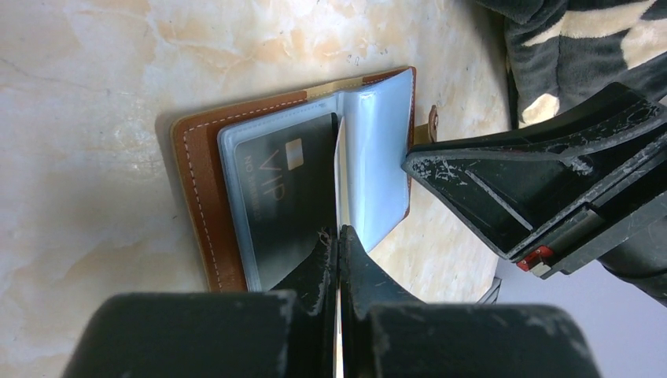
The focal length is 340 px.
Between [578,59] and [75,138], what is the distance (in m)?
0.369

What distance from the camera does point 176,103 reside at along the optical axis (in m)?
0.102

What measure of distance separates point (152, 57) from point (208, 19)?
0.89 inches

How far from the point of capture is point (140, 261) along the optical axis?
10.4 centimetres

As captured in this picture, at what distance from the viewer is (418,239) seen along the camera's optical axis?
29.0 cm

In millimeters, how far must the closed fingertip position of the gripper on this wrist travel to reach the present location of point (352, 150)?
44

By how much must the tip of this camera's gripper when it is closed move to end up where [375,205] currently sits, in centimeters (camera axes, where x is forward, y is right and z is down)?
(4.6, 2.1, -1.0)

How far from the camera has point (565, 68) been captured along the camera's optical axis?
1.053 feet

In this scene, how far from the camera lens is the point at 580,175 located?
16.4 centimetres

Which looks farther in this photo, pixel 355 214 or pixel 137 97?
pixel 355 214

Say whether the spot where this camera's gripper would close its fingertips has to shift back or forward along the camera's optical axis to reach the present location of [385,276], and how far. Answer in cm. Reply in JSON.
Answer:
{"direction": "back", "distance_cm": 6.0}

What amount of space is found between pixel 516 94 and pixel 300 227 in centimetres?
37.1

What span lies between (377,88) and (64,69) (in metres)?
0.126

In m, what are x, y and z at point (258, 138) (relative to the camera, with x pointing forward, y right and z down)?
(0.123, -0.029, -0.018)

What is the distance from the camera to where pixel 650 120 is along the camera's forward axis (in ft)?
0.466

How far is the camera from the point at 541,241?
179 millimetres

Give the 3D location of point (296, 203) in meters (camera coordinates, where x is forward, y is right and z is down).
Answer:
(0.147, -0.018, 0.006)

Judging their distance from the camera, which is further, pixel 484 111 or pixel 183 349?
pixel 484 111

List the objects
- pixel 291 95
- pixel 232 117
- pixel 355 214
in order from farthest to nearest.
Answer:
pixel 355 214, pixel 291 95, pixel 232 117

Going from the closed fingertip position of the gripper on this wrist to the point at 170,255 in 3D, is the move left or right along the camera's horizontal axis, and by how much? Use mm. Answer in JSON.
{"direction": "left", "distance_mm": 56}

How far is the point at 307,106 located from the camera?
14.0cm

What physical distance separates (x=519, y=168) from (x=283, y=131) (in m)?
0.129

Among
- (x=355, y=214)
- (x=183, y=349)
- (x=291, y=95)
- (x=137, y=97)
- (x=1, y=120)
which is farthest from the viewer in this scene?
(x=355, y=214)

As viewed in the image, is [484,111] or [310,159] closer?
[310,159]

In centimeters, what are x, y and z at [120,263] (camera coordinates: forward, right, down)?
(9.9, -6.4, 2.2)

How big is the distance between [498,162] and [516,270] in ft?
2.064

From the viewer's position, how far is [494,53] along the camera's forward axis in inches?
13.68
